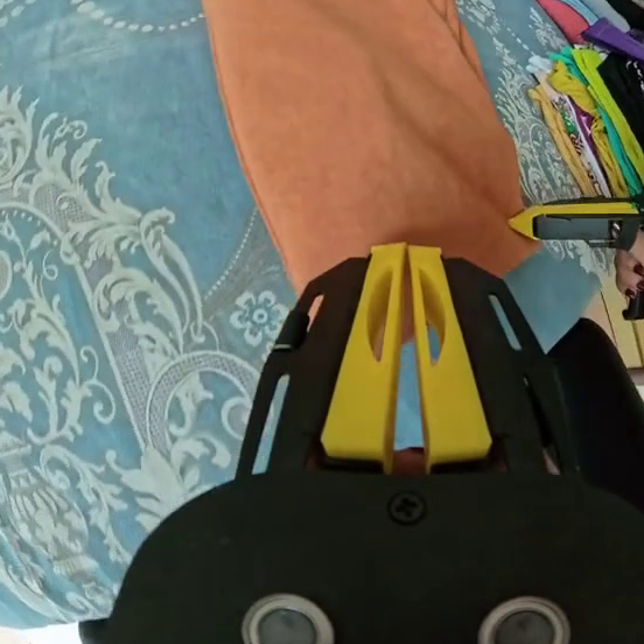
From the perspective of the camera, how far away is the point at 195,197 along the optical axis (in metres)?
0.244

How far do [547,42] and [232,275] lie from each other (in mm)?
992

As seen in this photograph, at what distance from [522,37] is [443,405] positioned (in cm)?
86.8

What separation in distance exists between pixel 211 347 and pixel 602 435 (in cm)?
46.4

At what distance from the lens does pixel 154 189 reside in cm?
23.3

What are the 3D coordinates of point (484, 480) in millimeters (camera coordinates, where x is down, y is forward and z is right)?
(30, 52, 27)

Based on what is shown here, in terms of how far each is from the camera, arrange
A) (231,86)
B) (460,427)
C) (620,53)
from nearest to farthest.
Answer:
(460,427)
(231,86)
(620,53)

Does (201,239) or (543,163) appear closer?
(201,239)

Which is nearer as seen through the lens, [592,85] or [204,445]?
[204,445]

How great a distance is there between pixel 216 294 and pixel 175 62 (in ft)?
0.732

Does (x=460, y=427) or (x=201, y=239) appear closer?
(x=460, y=427)

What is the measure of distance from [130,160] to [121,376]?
6.39 inches

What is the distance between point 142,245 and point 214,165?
0.087m

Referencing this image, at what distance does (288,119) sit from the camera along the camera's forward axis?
0.209 m

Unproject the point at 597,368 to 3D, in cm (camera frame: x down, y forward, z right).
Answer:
(8.4, 35.2, 37.6)

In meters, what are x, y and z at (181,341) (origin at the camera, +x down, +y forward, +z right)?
(0.016, 0.233, -0.102)

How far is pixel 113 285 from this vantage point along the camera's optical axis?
0.722ft

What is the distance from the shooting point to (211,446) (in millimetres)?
230

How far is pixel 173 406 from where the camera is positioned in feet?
0.740

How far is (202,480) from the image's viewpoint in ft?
0.734

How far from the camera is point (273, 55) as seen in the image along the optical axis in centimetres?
20.0

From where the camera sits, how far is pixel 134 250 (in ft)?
0.745

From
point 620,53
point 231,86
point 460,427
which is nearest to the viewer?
point 460,427
